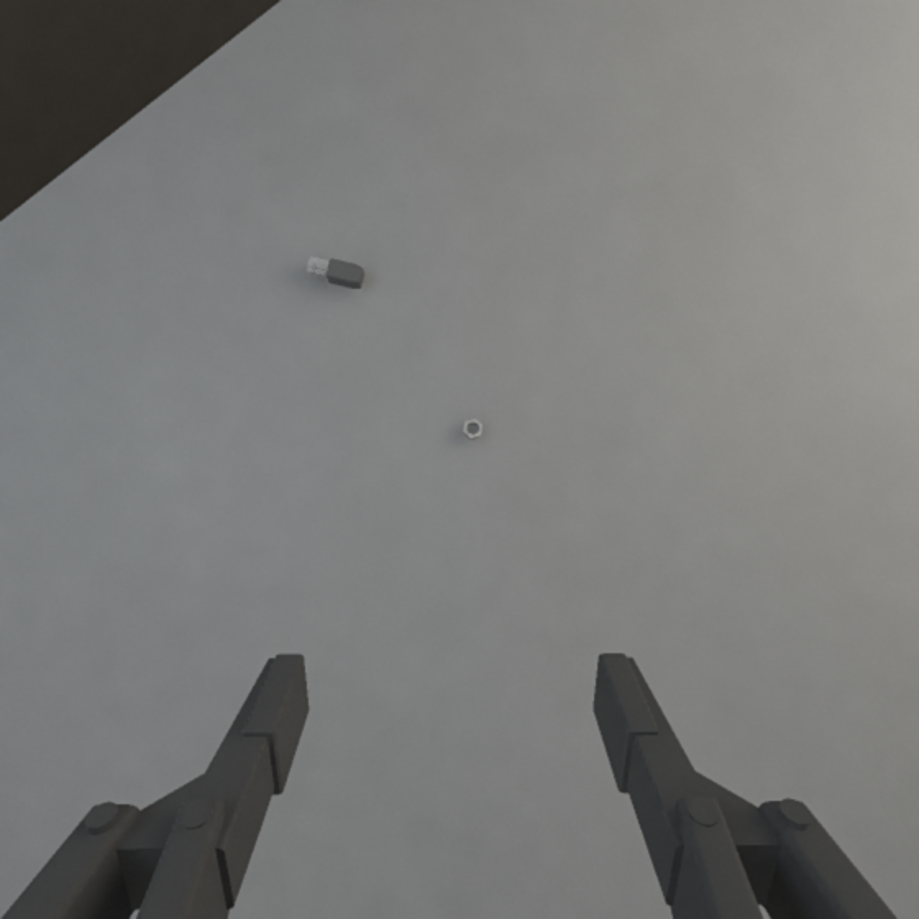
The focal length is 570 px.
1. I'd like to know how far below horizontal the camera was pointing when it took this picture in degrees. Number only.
82
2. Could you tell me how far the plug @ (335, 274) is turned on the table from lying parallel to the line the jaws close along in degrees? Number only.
13
